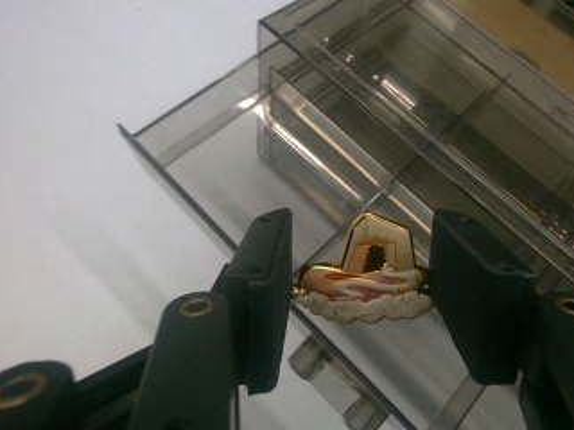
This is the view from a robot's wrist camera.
Depth reading at the small hat-shaped pin at (366, 273)? -> Looks like 0.093m.
is the point at (320, 276) behind the point at (544, 122) depth-wise
(Y/N) -> N.
From where this photo was taken, how far away is the point at (18, 321)? -> Roughly 0.202m.
In this picture, how far from the camera is the point at (280, 128)? -> 0.203m or so.
Not the pixel distance, the real one: how far is the small hat-shaped pin at (366, 273) from the point at (280, 128)? -> Estimated: 0.127m.
